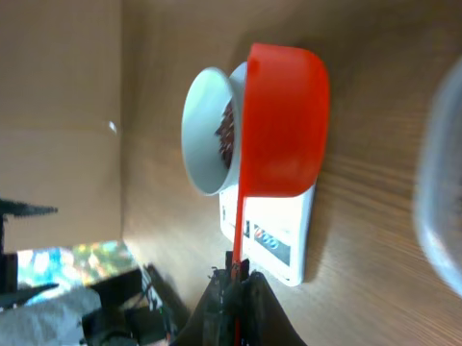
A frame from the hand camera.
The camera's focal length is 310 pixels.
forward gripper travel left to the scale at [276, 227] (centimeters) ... 19.6
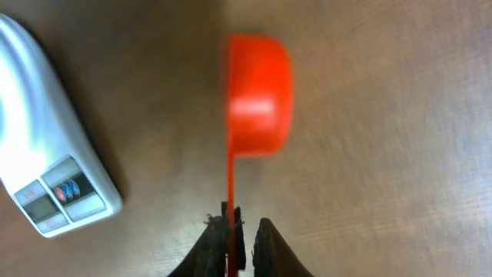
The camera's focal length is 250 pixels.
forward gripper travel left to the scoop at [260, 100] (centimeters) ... 5.4
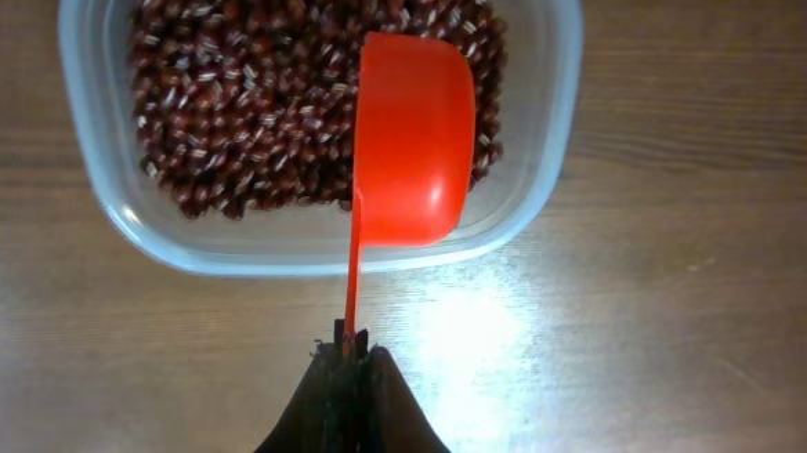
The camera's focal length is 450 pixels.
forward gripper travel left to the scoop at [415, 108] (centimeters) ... 2.8
